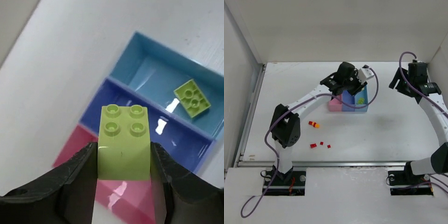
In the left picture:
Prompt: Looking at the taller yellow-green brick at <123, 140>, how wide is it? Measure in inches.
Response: I'd put it at 1.2 in.

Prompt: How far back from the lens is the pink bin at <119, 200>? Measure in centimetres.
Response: That's 35.3 cm.

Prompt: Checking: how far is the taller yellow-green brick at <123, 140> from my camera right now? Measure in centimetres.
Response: About 14.2 cm from the camera.

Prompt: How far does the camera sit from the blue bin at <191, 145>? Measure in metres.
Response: The depth is 0.350 m.

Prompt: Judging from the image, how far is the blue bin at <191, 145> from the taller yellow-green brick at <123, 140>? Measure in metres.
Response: That's roughly 0.229 m.

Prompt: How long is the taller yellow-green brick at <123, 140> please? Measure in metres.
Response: Roughly 0.050 m at its longest.

